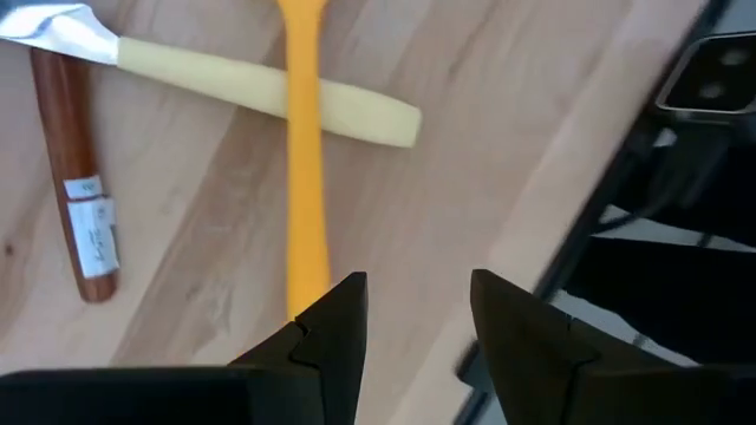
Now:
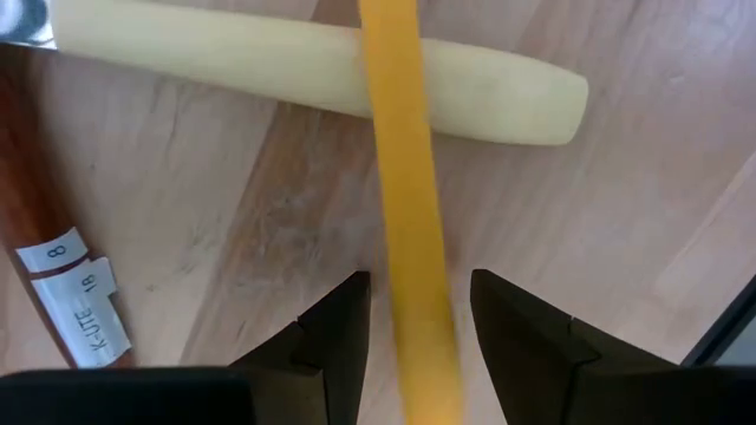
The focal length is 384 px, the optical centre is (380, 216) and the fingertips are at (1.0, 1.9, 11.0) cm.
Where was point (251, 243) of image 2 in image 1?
[211, 200]
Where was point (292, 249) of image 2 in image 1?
[239, 206]
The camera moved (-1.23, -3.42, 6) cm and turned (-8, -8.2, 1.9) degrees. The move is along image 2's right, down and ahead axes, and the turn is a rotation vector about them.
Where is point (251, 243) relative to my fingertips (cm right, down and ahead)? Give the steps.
In image 1: (211, 200)
Lens distortion: small
Corrected for the turn = (211, 200) rotated by (8, 8.2, -1.9) degrees = (270, 152)
Shift in y = 152 - 243 = -91 px
Pixels from centre = 152 - 216 = -64 px
Depth = (focal length · move down - pixels from centre · move ahead) / shift = (384 · (-3.42) - (-64) · 6) / (-91) = (-1313.28 - (-384)) / (-91) = -929.28 / (-91) = 10.2 cm
Right of the camera = (x - centre x) · depth / focal length = (251 - 380) · 10.2 / 384 = -3.4 cm
Down from the camera = (y - centre y) · depth / focal length = (243 - 216) · 10.2 / 384 = 0.7 cm
From the fingertips = (right, down, depth) - fingertips = (-3.4, 0.7, 10.2) - (1.0, 1.9, 11.0) = (-4.4, -1.2, -0.8) cm
Would closing now pinch that exact spot? maybe
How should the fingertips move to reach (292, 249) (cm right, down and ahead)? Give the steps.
In image 1: (239, 206)
Lens distortion: small
Corrected for the turn = (239, 206) rotated by (8, 8.2, -1.9) degrees = (296, 157)
Shift in y = 157 - 249 = -92 px
Pixels from centre = 157 - 216 = -59 px
Depth = (focal length · move down - pixels from centre · move ahead) / shift = (384 · (-3.42) - (-59) · 6) / (-92) = (-1313.28 - (-354)) / (-92) = -959.28 / (-92) = 10.4 cm
Right of the camera = (x - centre x) · depth / focal length = (292 - 380) · 10.4 / 384 = -2.4 cm
Down from the camera = (y - centre y) · depth / focal length = (249 - 216) · 10.4 / 384 = 0.9 cm
From the fingertips = (right, down, depth) - fingertips = (-2.4, 0.9, 10.4) - (1.0, 1.9, 11.0) = (-3.4, -1.0, -0.6) cm
Would closing now pinch that exact spot? maybe
